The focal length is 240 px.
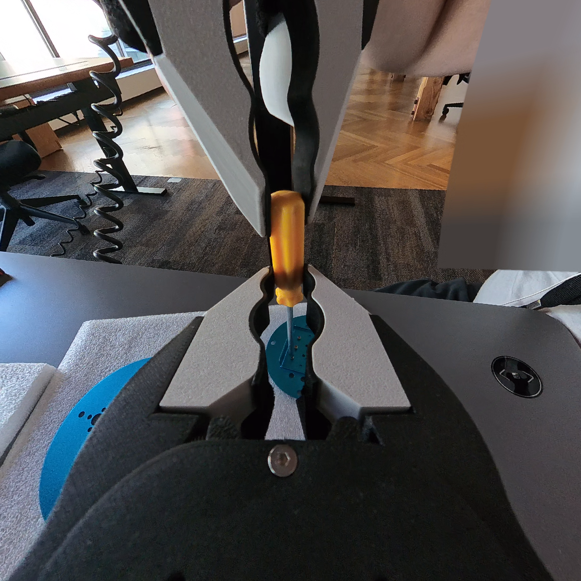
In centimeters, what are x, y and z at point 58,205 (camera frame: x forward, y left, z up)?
(179.8, 171.3, 62.4)

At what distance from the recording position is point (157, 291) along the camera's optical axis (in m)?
0.28

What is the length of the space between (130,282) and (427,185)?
2131mm

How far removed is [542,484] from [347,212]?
5.339ft

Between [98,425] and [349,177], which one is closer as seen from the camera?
[98,425]

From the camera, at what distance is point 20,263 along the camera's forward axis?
0.32 m

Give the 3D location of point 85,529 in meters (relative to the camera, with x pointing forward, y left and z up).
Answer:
(0.042, 0.035, -0.041)

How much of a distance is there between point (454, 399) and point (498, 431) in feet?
0.56

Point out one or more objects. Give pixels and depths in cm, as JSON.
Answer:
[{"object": "small blue round plate", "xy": [280, 352], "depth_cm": 21.7}]

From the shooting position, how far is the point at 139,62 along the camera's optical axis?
13.444ft

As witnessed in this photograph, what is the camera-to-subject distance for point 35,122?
3.244 ft

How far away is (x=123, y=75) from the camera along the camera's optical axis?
3.54 meters

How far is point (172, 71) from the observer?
0.07 m

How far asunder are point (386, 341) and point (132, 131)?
3.88 m

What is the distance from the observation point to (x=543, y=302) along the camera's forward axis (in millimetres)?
242

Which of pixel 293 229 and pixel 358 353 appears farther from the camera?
pixel 293 229

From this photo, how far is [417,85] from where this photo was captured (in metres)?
4.03

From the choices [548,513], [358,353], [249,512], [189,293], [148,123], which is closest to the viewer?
[249,512]
